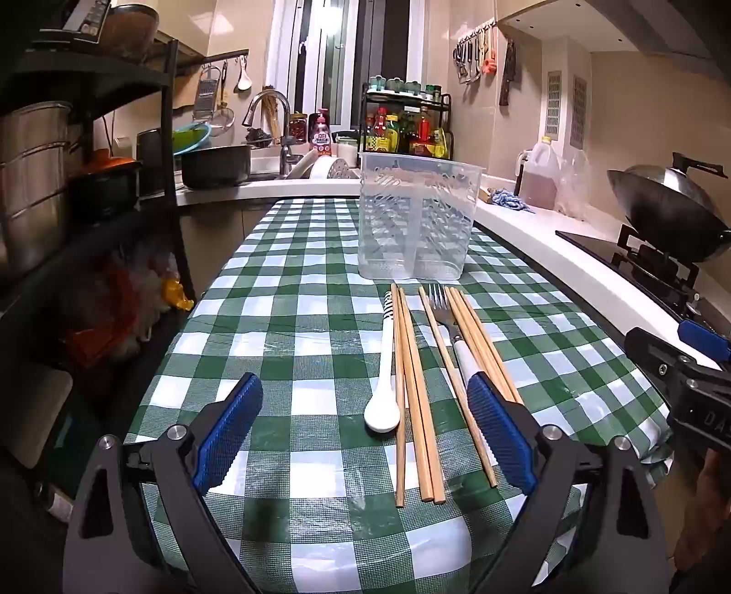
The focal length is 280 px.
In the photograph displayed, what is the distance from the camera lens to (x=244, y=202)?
2.351 ft

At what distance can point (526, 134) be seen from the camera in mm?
790

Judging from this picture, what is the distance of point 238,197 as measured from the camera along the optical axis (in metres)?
0.70

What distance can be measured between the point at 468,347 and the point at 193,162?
75.3cm

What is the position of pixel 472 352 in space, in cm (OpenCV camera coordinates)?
(9.3, 4.9, 23.1)

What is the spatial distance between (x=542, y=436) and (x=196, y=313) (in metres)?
0.30

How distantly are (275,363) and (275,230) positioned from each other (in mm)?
352

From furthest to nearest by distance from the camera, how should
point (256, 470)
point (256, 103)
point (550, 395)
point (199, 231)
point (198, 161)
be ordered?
point (256, 103), point (199, 231), point (198, 161), point (550, 395), point (256, 470)

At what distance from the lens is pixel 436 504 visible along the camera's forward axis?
0.12 meters

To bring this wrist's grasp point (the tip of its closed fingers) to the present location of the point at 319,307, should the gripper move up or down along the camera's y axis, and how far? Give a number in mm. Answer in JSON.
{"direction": "up", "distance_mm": 24}

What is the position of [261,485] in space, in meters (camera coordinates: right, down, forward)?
(-0.059, 0.106, 0.123)

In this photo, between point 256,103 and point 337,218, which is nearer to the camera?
point 337,218

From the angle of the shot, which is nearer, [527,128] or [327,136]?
[527,128]

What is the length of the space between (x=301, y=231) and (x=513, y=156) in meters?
0.84

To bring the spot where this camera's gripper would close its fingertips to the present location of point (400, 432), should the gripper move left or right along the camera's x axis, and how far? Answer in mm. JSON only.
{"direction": "right", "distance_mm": 21}

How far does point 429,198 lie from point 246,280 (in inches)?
9.52

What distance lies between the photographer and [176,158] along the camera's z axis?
86.8 cm

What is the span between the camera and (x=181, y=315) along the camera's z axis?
0.76 metres

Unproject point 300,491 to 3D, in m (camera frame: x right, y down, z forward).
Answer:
(-0.036, 0.107, 0.124)

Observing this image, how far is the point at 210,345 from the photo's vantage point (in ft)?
0.72

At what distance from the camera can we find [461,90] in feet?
3.03

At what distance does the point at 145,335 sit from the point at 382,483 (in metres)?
0.82

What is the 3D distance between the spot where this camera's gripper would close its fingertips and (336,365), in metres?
0.09

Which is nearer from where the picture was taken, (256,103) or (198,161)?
(198,161)

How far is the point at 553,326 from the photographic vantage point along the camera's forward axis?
0.27 m

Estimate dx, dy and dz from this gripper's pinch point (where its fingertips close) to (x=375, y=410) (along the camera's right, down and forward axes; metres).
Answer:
(0.006, 0.036, 0.036)

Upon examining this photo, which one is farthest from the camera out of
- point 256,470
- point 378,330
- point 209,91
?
point 209,91
